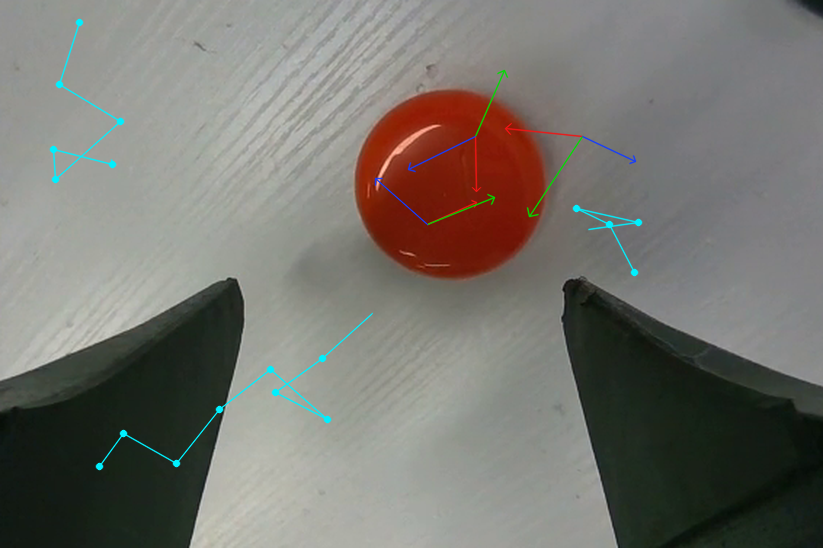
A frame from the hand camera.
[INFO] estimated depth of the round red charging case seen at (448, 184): 14.0 cm
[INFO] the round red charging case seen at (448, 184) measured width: 4.8 cm
